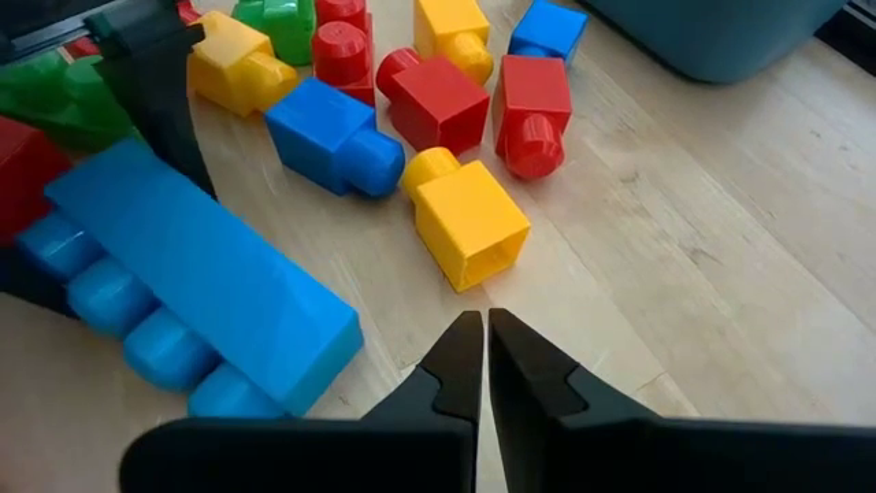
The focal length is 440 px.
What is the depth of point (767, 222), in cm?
21.7
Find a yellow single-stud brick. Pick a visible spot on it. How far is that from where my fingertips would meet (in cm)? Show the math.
Where the fingertips would meet: at (483, 325), depth ≈ 10.9 cm
Yellow single-stud brick: at (472, 225), depth ≈ 16.9 cm
Ahead = object depth - fingertip depth = 16.9 - 10.9 = 6.0 cm
Right of the fingertips ≈ 0.2 cm
Down from the fingertips ≈ -2.8 cm
Total distance = sqrt(ahead^2 + right^2 + down^2) = sqrt(6.0^2 + 0.2^2 + (-2.8)^2) = 6.6 cm
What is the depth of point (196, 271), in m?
0.152
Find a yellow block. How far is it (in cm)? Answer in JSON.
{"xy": [452, 25], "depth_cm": 22.9}
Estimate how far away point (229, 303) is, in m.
0.149
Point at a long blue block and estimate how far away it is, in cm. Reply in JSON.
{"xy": [248, 314], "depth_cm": 14.8}
